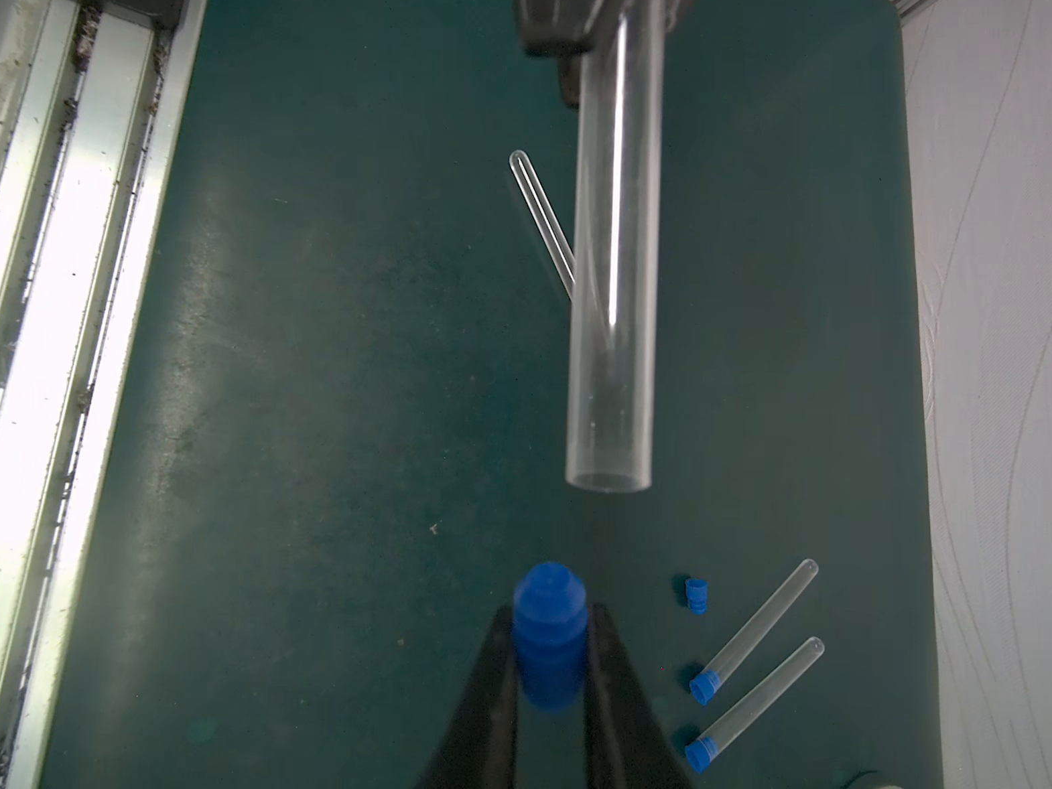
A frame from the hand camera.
[request] Please tell me whether the empty tube at (541, 216) or the blue stopper at (551, 631) is farther from the camera.
[reply] the empty tube
[request] What would you say the width of the blue stopper at (551, 631) is, in inches?
[reply] 0.5 inches
[request] How far off is the loose stopper at (693, 595) from whoever took this picture, in inches?
[reply] 14.0 inches
